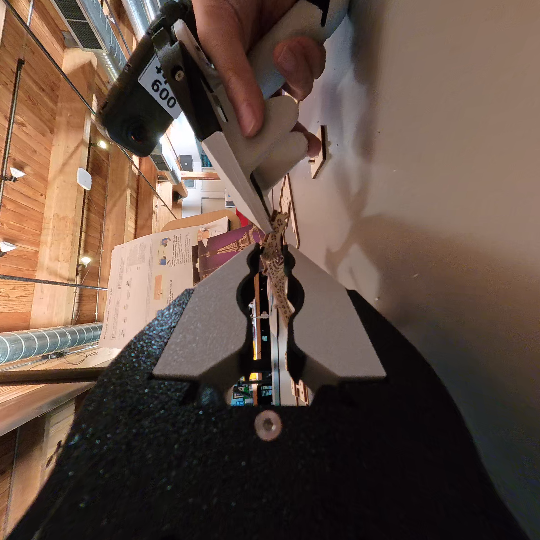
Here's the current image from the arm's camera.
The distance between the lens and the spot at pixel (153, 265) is 56.7 cm.
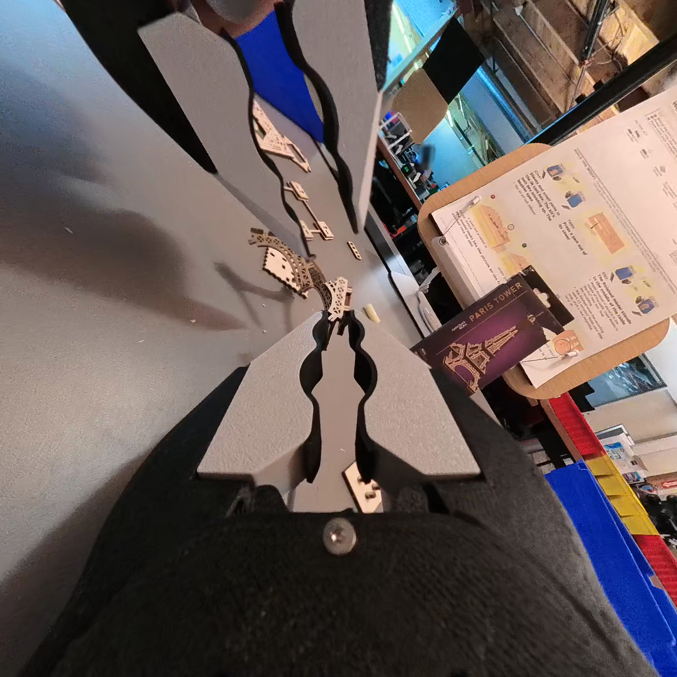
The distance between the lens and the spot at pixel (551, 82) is 480.2 cm.
